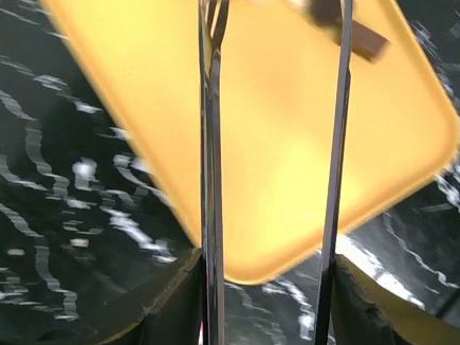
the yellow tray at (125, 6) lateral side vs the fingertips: left
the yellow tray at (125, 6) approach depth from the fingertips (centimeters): 22.8
